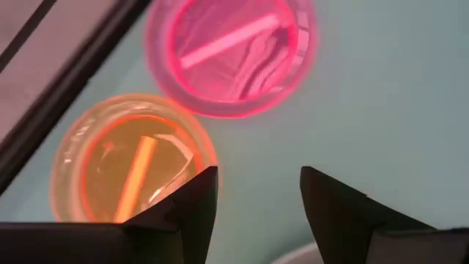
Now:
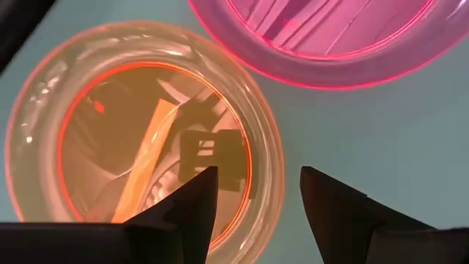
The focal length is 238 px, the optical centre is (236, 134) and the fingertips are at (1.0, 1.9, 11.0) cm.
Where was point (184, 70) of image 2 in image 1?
[157, 118]
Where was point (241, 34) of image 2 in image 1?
[186, 95]
